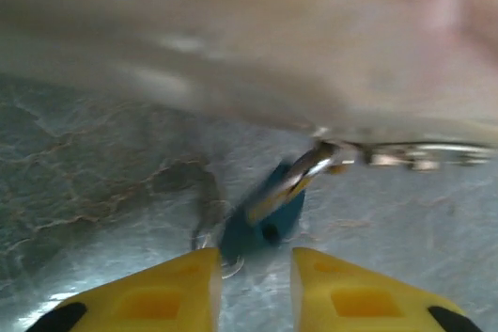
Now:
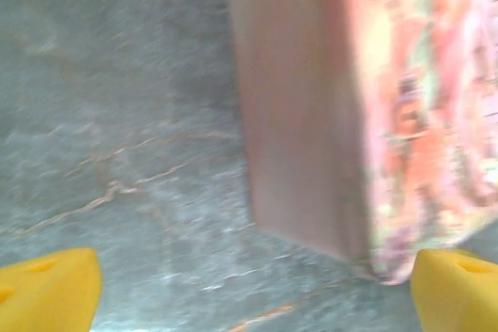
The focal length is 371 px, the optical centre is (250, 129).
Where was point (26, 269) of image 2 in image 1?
on the gripper
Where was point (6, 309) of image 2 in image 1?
on the gripper
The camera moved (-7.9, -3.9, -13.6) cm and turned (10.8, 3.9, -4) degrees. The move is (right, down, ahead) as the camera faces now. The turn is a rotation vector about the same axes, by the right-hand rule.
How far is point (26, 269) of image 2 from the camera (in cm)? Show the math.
Match in image 1: it moves with the camera, so can't triangulate
Estimated depth ≈ 7.8 cm
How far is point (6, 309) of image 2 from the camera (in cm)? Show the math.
Match in image 1: it moves with the camera, so can't triangulate
Estimated depth ≈ 6.3 cm
